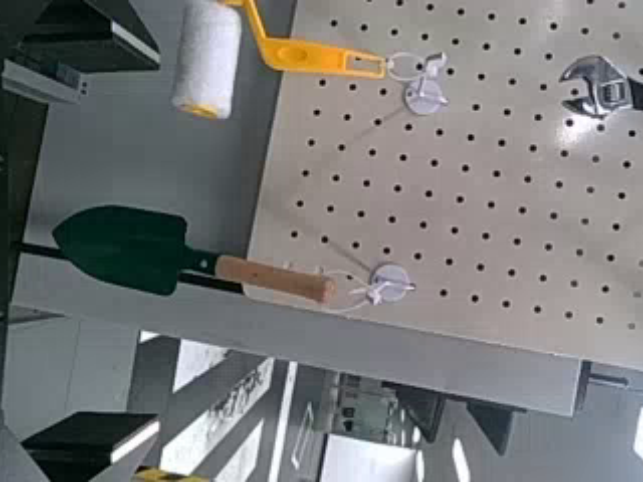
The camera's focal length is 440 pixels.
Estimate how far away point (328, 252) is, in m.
0.401
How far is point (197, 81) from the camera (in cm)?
32.8
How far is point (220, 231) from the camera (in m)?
0.444
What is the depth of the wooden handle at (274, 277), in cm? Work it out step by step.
True span: about 8.9 cm
Endpoints: (218, 264), (333, 292)
Span in the image = sqrt((333 - 218)^2 + (292 - 264)^2) = 118 px
Distance = focal length * true span / span in the image = 440 * 8.9 / 118 = 33.2 cm
